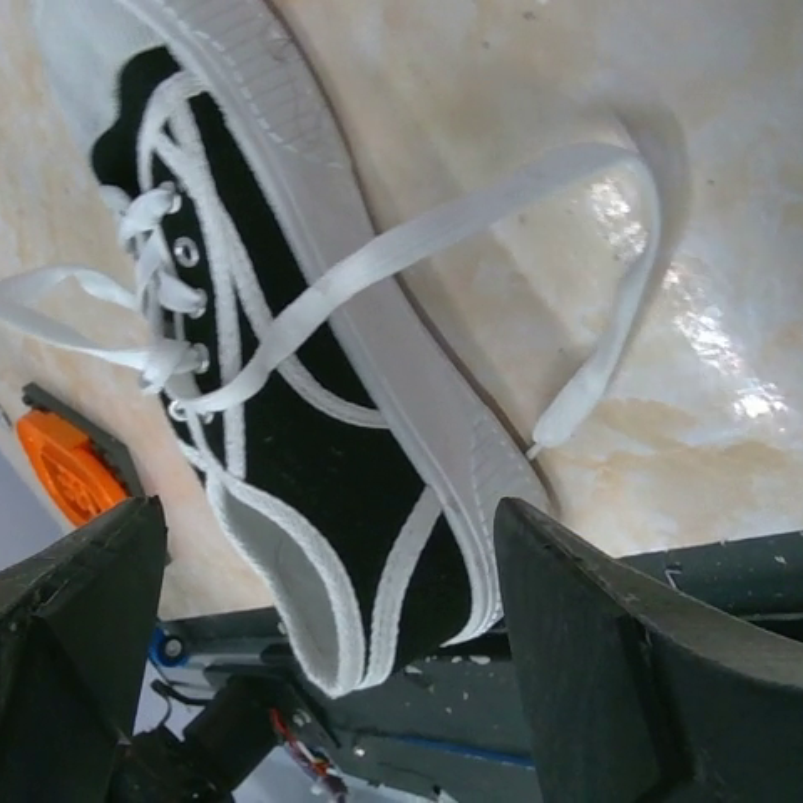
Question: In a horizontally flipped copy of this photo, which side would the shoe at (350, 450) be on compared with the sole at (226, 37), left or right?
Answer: Left

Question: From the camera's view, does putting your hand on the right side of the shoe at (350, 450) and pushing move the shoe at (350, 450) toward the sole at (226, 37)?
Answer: Yes

